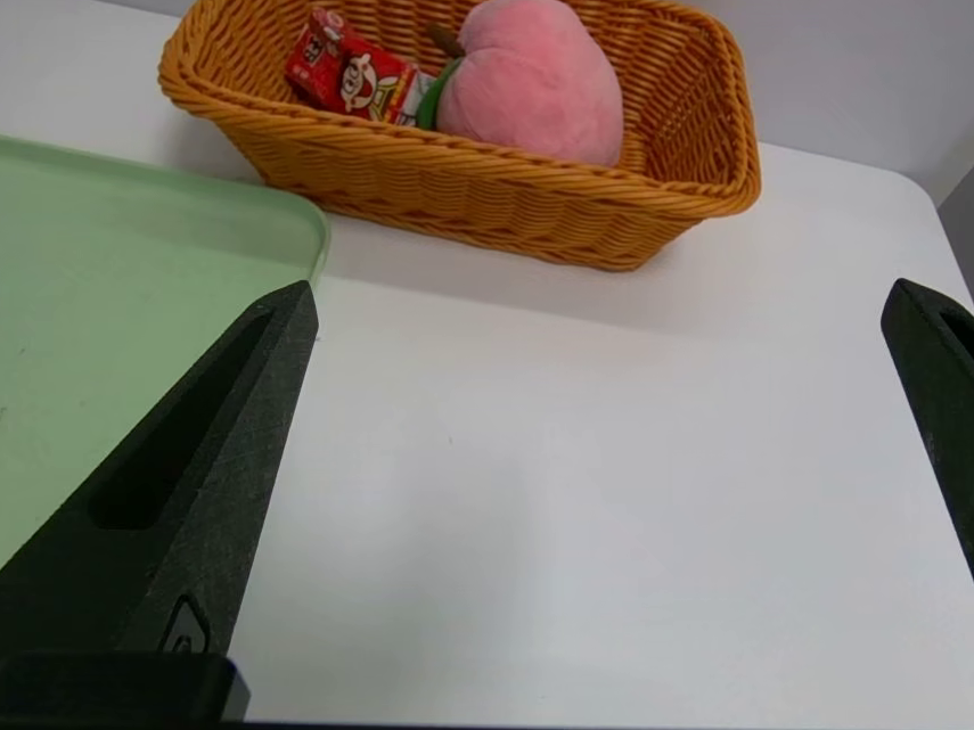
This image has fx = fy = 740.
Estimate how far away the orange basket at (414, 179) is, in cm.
36.1
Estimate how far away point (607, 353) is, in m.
0.391
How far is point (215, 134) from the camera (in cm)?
43.8
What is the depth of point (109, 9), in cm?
49.3
